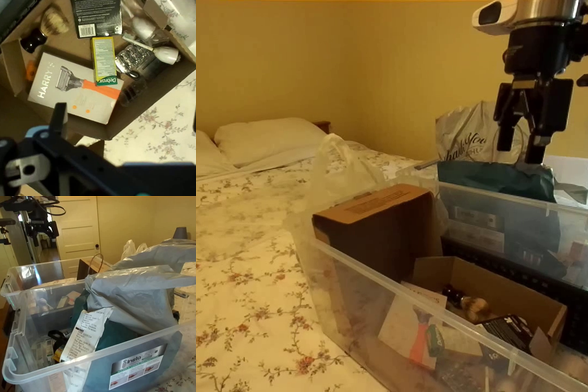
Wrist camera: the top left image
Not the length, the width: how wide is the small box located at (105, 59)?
46 millimeters wide.
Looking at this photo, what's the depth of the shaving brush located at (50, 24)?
476 millimeters from the camera.
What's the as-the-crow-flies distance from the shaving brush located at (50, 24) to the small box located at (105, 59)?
Close to 133 millimeters.
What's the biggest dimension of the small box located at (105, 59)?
I'd say 103 millimeters.
